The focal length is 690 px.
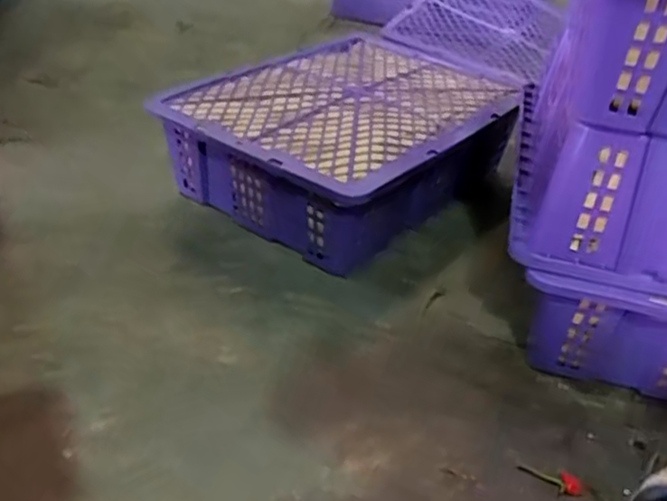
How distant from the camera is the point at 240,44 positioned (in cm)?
141.7

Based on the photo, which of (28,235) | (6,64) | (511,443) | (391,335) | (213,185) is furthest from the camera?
(6,64)

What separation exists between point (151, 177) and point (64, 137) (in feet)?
0.608

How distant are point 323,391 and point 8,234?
1.364 feet

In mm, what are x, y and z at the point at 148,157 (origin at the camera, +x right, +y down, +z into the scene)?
(-325, -163, 1206)

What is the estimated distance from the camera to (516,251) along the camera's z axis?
0.627m

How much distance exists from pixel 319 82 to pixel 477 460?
1.817 feet

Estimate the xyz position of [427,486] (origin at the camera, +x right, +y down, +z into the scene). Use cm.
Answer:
(7.7, 19.4, 56.6)

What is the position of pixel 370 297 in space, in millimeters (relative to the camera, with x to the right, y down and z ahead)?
(40, 51, 758)

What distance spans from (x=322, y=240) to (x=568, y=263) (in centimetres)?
27.7

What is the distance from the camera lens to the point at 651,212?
0.582 meters

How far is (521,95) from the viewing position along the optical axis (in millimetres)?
948

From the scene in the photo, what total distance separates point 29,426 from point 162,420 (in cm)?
10.9

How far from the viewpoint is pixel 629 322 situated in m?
0.615

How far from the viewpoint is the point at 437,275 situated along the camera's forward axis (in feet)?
2.607

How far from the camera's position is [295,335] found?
2.286 feet

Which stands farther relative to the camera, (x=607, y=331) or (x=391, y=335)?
(x=391, y=335)

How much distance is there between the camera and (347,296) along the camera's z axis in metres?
0.756

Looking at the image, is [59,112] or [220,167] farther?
[59,112]

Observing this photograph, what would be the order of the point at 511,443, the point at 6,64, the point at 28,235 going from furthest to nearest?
1. the point at 6,64
2. the point at 28,235
3. the point at 511,443

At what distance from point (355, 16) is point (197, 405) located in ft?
4.084

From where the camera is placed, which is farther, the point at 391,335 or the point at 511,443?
the point at 391,335

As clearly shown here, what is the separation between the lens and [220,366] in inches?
25.95
